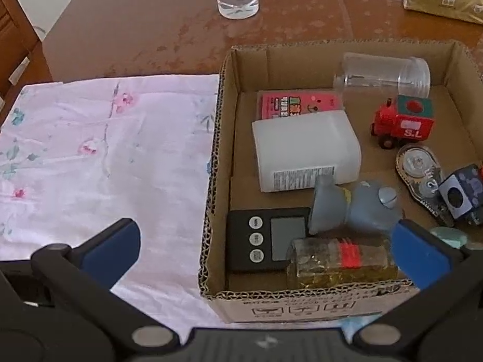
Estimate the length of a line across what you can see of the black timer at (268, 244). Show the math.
Physical span ~ 5.0 cm
Edge pixels: (267, 209), (269, 271)
Apparent span = sqrt((269 - 267)**2 + (271 - 209)**2) = 62 px
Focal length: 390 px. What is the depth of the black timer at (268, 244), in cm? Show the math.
Distance = focal length * physical span / apparent span = 390 * 5.0 / 62 = 31.5 cm
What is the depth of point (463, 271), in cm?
7.9
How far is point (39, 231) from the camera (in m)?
0.33
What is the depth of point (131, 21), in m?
0.56
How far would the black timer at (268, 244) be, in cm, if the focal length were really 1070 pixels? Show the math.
Distance = focal length * physical span / apparent span = 1070 * 5.0 / 62 = 86.3 cm
